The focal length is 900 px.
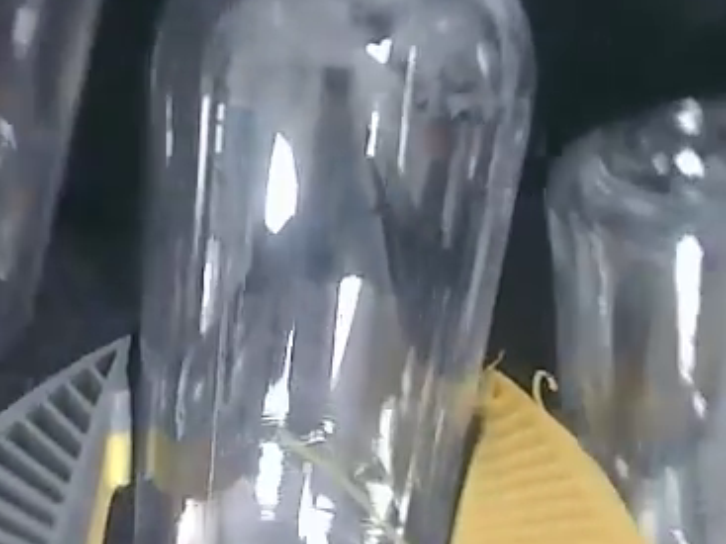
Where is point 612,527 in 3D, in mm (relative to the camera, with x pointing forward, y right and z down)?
(101, 26, 27)

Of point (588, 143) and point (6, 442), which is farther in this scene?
point (588, 143)

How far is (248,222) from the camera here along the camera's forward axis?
95 millimetres

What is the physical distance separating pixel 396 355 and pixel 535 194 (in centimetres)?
4.4

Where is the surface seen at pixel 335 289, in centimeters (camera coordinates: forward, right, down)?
(9.7, -0.3, 0.2)

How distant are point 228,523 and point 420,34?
0.060m

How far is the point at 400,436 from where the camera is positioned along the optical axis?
10.4 cm

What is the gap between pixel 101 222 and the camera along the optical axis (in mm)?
130

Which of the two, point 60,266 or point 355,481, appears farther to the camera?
point 60,266

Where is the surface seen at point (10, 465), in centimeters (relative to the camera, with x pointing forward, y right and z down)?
(9.9, -4.0, 2.2)

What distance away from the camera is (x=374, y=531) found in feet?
0.348

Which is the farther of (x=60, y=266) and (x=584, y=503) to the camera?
(x=60, y=266)

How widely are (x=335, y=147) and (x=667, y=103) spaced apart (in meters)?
0.060

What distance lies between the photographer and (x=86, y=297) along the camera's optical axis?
0.135m

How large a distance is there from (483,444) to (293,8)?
59 millimetres

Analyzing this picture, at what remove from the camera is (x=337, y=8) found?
8.8 cm

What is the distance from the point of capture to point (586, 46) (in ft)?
0.416

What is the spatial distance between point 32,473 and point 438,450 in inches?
1.84

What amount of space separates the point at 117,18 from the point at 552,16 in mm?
59

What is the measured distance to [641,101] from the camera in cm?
13.0

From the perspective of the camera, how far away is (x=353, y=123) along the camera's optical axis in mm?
91
